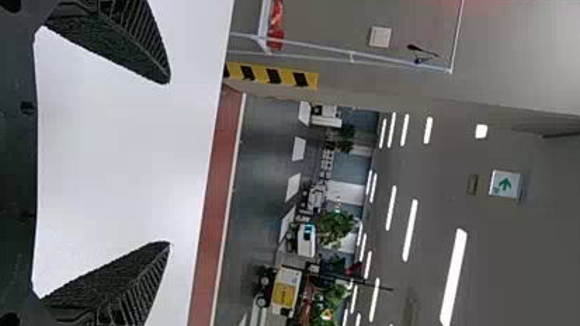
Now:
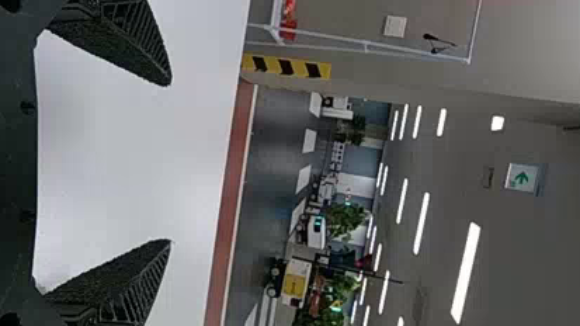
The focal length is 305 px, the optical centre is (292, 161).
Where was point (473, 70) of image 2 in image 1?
[456, 80]
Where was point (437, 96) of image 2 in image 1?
[422, 105]
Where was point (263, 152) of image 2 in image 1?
[252, 160]
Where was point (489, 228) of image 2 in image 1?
[476, 234]
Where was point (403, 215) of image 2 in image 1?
[392, 222]
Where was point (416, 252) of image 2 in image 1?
[405, 259]
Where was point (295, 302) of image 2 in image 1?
[285, 312]
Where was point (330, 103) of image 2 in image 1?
[319, 111]
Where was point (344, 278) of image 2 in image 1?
[335, 287]
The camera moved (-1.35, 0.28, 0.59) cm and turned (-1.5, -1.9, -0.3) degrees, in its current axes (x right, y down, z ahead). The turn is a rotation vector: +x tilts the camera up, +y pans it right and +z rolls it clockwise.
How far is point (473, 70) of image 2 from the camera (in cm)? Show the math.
Same point in image 1: (456, 80)
Lens distortion: small
Corrected for the turn = (456, 80) rotated by (1.5, 1.9, 0.3) degrees = (471, 71)
Shift in x = 471 − 473 = -2 px, too small to triangulate
Estimated depth ≈ 182.6 cm
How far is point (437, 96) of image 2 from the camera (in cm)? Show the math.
Same point in image 1: (422, 105)
Lens distortion: small
Corrected for the turn = (422, 105) rotated by (1.5, 1.9, 0.3) degrees = (435, 97)
Shift in x = 435 − 437 = -2 px, too small to triangulate
Estimated depth ≈ 211.8 cm
